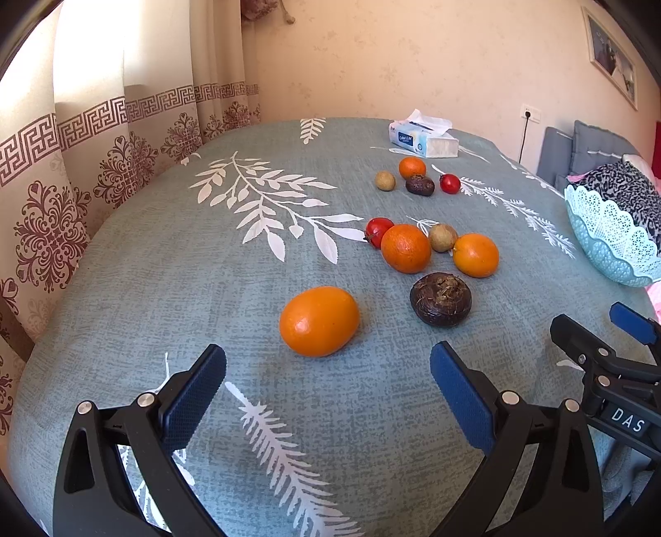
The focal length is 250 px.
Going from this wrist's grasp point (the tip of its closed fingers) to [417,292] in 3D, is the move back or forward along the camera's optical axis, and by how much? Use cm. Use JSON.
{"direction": "forward", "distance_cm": 2.6}

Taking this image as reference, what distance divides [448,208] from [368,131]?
1.162 feet

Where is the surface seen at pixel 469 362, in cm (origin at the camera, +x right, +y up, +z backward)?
(8.8, -5.5, -13.3)

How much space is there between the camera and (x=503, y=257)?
0.677 ft

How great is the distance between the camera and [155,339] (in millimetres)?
142

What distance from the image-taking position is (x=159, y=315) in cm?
15.8

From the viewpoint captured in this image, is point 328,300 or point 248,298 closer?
point 328,300

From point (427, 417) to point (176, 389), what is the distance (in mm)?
119

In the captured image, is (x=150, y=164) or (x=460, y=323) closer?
(x=460, y=323)

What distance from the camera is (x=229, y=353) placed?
14.1 cm

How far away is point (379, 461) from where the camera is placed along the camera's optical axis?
9.6 cm

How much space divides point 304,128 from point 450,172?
35.6 centimetres

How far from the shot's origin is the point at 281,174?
0.35 metres

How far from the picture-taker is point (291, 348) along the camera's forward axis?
0.13 m

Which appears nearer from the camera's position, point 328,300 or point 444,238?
point 328,300

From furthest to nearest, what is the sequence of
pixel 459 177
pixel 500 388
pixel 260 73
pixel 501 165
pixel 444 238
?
pixel 260 73 → pixel 501 165 → pixel 459 177 → pixel 444 238 → pixel 500 388

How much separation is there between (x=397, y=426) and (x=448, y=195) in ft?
0.97

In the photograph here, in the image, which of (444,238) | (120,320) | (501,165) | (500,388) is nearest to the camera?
(500,388)

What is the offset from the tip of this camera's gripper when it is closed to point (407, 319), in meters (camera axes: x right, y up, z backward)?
(0.052, 0.004, -0.028)

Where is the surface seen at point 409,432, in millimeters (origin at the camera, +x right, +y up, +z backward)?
(42, -82, -107)

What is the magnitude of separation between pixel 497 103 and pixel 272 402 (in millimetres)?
1628

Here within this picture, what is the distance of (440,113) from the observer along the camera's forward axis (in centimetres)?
103.2

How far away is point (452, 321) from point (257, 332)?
12.2 cm

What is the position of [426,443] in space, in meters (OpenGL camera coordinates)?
(0.050, -0.086, -0.101)

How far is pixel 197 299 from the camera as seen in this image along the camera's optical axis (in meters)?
0.17

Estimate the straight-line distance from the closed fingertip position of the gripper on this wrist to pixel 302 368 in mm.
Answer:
24

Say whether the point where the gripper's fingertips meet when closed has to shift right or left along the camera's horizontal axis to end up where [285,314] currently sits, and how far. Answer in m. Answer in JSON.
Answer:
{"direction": "left", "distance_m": 0.022}
